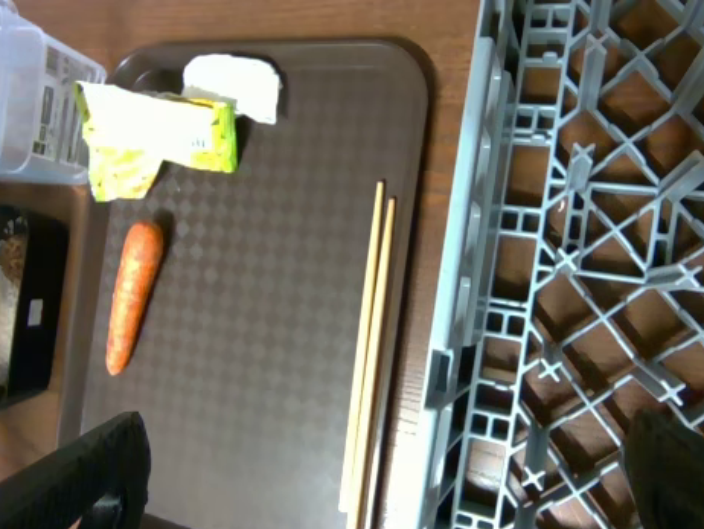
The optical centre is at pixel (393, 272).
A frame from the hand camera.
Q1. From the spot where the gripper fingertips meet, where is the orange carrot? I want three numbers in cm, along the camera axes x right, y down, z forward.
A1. [-20.2, -4.7, 30.3]

